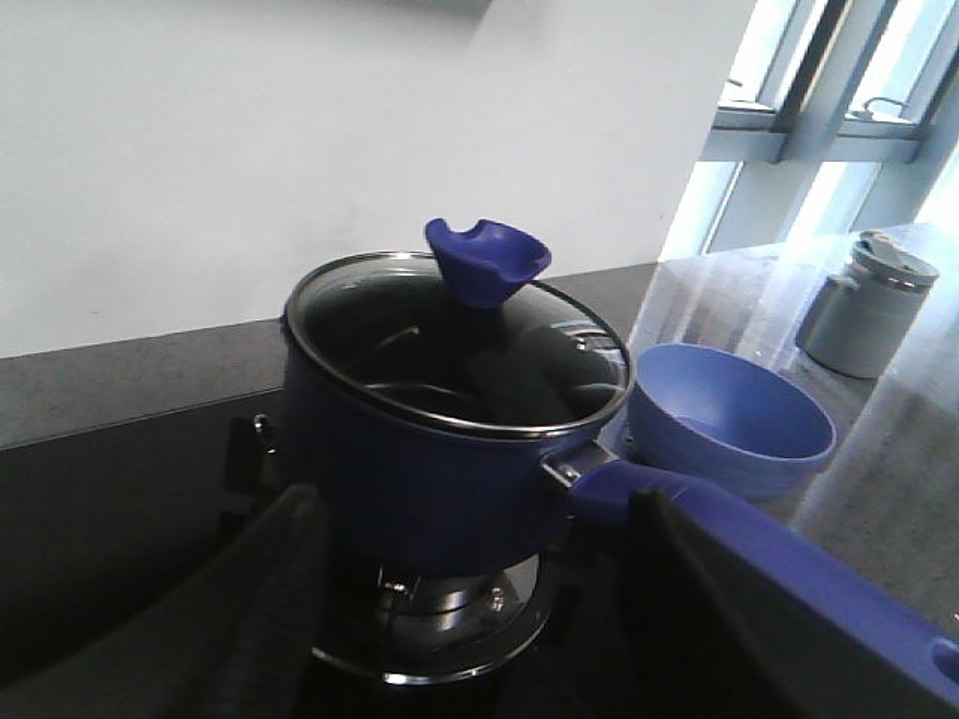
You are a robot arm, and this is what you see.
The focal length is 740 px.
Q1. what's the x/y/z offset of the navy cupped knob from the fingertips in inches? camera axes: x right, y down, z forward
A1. (0.2, -2.6, 9.1)

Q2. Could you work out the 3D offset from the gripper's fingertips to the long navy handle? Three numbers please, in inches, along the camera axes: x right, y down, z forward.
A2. (3.6, 1.4, 4.3)

